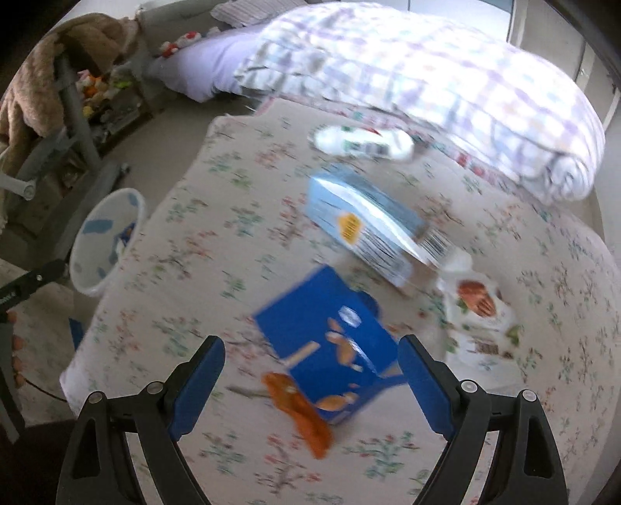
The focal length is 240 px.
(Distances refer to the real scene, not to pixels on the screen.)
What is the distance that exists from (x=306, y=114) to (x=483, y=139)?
0.243m

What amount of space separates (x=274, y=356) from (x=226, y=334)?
0.045m

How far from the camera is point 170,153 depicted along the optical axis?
82.0cm

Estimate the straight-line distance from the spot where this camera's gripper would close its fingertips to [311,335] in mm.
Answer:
31

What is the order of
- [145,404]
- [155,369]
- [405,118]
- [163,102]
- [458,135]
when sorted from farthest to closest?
[163,102], [405,118], [458,135], [155,369], [145,404]

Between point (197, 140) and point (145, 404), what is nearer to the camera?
point (145, 404)

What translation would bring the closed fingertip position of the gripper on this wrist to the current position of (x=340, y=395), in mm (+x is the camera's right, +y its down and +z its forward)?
(17, 43, 12)

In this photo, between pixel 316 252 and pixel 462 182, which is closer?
pixel 316 252

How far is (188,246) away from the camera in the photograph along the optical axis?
22.2 centimetres

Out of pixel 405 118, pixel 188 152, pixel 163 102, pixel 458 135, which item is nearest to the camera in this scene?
pixel 458 135

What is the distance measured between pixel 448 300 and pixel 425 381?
0.111 metres

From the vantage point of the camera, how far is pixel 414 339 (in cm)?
9.9

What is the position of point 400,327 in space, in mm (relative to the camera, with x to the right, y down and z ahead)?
(70, 43, 177)

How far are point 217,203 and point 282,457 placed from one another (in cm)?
25.2

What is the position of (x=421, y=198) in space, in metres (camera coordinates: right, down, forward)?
(0.116, -0.079, 0.226)

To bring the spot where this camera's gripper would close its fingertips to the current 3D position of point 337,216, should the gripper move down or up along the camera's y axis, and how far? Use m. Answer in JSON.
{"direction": "up", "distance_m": 0.082}

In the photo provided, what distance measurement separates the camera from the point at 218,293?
0.653 ft

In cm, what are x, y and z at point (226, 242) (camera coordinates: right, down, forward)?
(-8.2, -3.0, 22.0)

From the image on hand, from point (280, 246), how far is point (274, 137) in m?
0.172

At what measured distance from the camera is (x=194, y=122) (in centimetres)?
91.5

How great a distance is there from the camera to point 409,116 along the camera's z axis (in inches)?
9.13

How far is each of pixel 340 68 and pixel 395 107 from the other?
0.106 m

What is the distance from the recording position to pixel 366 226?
6.69 inches

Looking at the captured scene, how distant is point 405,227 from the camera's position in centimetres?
15.2

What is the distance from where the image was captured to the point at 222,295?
198 millimetres

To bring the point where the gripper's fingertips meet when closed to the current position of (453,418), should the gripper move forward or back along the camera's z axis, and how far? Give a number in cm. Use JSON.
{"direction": "back", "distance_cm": 7.4}

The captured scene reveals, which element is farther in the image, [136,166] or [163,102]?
[163,102]
